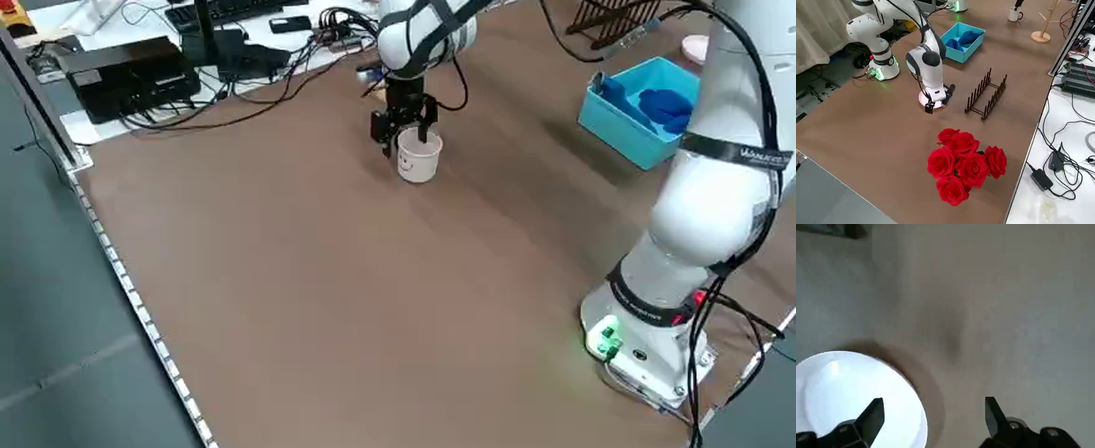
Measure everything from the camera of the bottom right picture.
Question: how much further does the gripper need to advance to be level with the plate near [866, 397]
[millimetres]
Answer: 72

